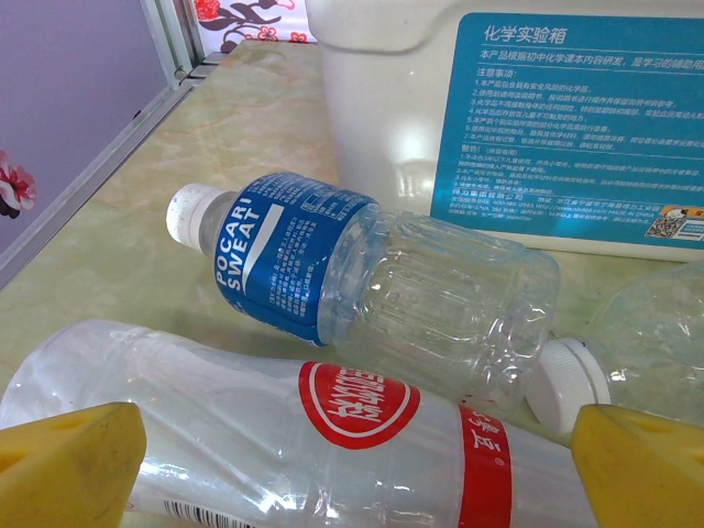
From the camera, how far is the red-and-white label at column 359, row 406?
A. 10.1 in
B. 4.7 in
B
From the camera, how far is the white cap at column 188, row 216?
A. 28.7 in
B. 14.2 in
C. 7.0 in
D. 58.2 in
C
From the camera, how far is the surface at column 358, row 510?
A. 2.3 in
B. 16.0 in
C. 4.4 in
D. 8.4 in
C
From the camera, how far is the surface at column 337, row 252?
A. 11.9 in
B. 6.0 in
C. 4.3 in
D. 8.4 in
B
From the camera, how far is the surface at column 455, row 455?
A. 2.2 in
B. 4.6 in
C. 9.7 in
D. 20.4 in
B
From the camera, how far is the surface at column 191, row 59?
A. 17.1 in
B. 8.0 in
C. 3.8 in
A
